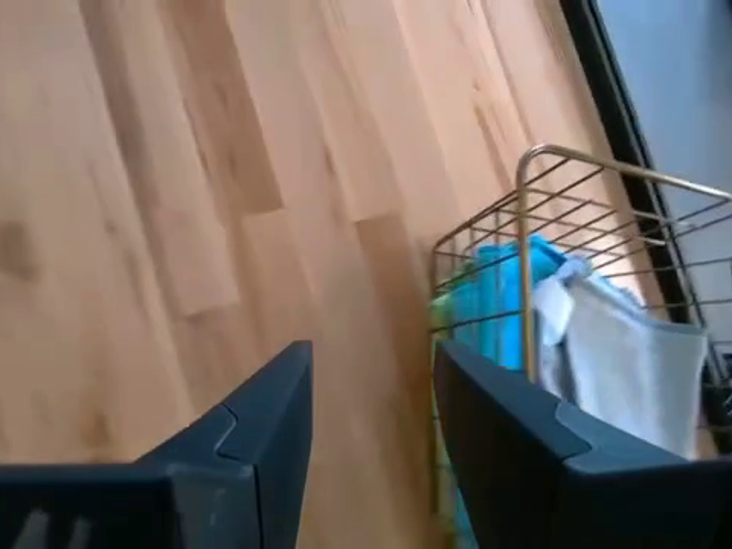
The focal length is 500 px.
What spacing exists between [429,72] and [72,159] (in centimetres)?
26.7

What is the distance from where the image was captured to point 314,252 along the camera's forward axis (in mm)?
323

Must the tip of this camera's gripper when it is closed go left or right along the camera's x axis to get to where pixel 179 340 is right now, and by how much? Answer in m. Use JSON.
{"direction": "left", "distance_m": 0.109}

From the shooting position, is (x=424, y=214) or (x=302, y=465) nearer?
(x=302, y=465)

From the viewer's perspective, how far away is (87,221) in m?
0.265

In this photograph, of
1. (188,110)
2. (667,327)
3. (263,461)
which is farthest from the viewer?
(667,327)

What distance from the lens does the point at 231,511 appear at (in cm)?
4.6

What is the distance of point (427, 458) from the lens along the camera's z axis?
0.332m

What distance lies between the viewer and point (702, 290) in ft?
1.602

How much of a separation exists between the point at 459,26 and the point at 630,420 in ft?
1.073

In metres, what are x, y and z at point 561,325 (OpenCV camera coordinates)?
(0.115, 0.030, 0.301)

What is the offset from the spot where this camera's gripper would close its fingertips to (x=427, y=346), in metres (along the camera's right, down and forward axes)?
(0.040, 0.031, 0.239)

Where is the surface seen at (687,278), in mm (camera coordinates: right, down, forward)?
(289, 3, 468)

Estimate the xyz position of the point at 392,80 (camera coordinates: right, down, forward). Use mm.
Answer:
(19, -147, 378)

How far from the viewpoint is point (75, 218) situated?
26.3 cm

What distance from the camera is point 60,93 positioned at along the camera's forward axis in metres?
0.271

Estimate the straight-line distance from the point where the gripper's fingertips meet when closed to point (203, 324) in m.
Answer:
0.200

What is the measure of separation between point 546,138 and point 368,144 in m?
0.176

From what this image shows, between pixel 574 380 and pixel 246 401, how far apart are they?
282 millimetres

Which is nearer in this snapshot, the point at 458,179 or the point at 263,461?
the point at 263,461

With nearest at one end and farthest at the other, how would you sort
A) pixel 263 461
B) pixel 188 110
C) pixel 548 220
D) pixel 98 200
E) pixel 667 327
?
pixel 263 461 → pixel 98 200 → pixel 188 110 → pixel 667 327 → pixel 548 220

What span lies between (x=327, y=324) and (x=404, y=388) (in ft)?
0.227

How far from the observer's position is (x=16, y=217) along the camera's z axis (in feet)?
0.819

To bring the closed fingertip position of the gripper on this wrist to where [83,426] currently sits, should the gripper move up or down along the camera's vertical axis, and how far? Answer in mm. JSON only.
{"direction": "down", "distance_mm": 60}

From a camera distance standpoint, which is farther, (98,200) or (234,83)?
(234,83)

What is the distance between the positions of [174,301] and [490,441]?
238mm

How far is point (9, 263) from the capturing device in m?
0.245
